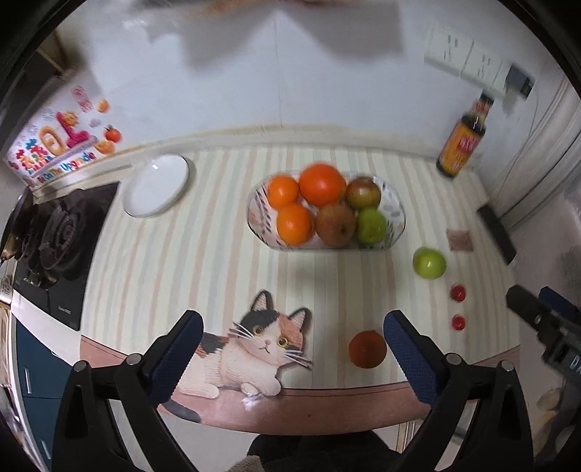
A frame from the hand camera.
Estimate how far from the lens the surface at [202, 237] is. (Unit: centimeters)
About 38.0 cm
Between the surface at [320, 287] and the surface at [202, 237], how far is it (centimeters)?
About 22.4 cm
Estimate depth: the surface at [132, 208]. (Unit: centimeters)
About 39.8 cm
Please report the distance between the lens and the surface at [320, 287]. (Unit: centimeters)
About 34.1 cm
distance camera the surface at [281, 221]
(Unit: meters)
About 0.321 m
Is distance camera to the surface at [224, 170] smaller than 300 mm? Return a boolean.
False
